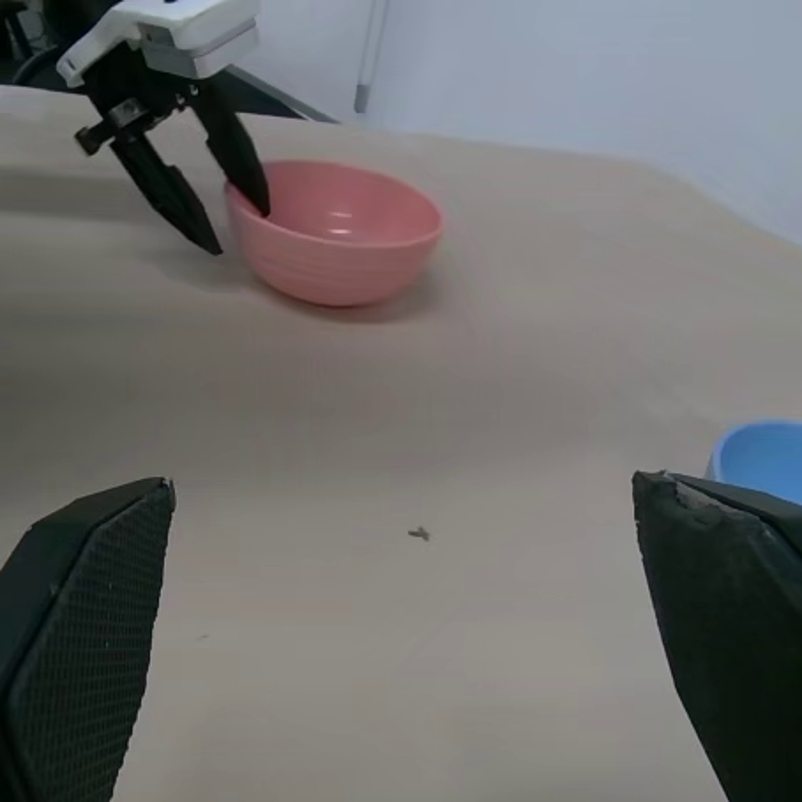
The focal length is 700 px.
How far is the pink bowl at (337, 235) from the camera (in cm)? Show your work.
Real span ≈ 11.0 cm
Edges: (230, 214), (427, 254)
Span in the image = √((427 − 230)² + (254 − 214)²) = 201 px
Distance = focal length × real span ÷ span in the image = 700 × 11.0 ÷ 201 = 38.3 cm
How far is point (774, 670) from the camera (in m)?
0.068
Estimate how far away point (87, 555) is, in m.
0.072
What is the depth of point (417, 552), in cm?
26.8
